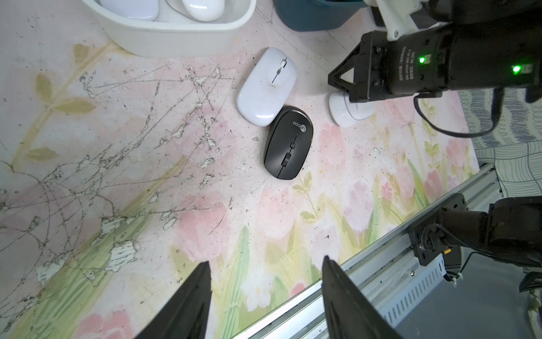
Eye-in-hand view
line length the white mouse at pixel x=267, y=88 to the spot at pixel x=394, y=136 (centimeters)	28.2
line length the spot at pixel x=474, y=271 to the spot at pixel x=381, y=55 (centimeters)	51.3
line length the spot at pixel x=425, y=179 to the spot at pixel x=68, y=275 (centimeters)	55.9
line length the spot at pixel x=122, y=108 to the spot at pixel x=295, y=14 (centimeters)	25.2
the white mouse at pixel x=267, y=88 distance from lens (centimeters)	24.3
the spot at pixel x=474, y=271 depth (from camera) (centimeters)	41.8
